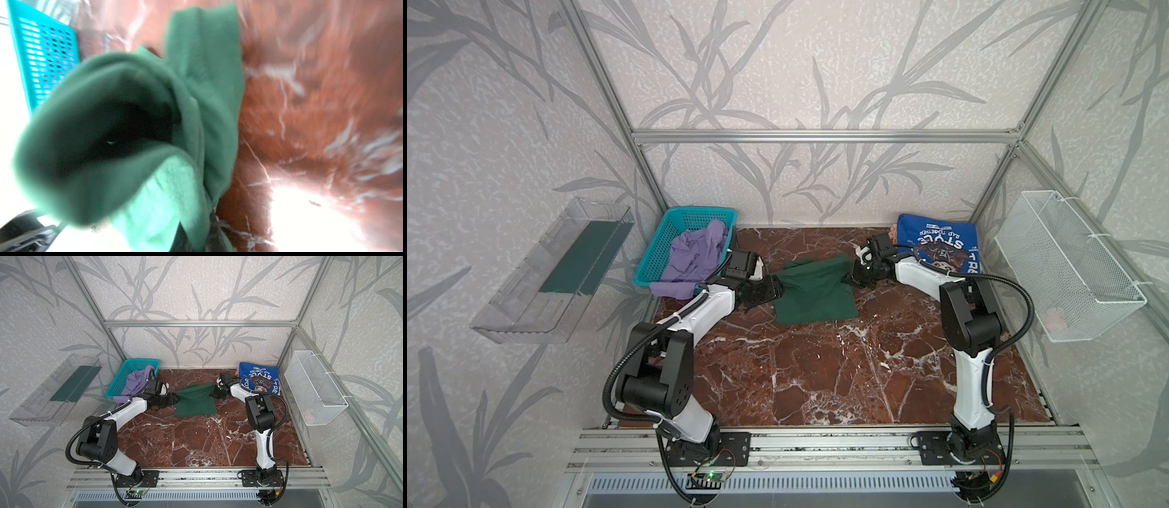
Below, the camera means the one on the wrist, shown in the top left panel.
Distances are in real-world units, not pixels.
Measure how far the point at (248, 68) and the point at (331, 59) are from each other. about 46 millimeters
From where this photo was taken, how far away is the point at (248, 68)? about 107 millimeters
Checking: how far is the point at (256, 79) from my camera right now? about 105 millimeters
